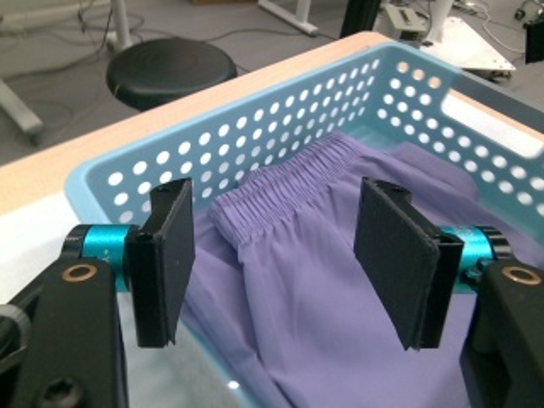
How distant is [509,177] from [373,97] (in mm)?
130

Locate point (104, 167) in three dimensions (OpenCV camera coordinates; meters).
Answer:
(-0.087, -0.019, 0.185)

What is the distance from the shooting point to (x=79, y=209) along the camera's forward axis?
0.533 feet

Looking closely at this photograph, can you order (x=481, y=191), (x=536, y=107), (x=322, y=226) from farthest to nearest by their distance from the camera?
(x=481, y=191) > (x=536, y=107) > (x=322, y=226)

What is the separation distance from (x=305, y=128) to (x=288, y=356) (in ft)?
0.595

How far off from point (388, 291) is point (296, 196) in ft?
0.538

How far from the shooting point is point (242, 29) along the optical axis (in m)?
2.077

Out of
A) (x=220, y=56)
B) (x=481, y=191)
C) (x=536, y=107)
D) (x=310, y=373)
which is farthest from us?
(x=220, y=56)

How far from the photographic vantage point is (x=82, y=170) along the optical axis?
0.581 ft

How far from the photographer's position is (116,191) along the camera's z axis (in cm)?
19.9

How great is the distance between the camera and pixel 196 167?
0.776 ft

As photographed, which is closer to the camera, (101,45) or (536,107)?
(536,107)

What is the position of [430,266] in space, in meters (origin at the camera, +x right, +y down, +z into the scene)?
(0.032, 0.013, 0.077)

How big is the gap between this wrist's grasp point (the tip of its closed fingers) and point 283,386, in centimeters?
11.3

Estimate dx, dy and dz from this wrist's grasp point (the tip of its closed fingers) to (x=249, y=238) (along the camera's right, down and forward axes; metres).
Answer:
(-0.015, 0.019, 0.114)

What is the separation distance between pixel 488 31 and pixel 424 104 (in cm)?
250.8

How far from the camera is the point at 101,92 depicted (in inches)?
58.25

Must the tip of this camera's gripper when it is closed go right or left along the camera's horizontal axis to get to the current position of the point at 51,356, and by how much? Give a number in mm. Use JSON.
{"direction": "left", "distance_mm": 32}

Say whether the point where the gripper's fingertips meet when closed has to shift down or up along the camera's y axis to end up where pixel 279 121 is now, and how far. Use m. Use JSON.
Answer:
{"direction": "up", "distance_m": 0.063}

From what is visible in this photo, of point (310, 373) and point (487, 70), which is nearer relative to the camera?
point (310, 373)

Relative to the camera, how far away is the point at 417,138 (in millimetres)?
340

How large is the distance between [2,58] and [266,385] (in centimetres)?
198.4

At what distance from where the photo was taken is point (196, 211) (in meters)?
0.262

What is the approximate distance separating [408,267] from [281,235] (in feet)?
0.496

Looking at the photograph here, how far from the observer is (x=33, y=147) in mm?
1213

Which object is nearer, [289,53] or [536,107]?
[536,107]

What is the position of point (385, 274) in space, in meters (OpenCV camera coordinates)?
(0.029, 0.018, 0.096)
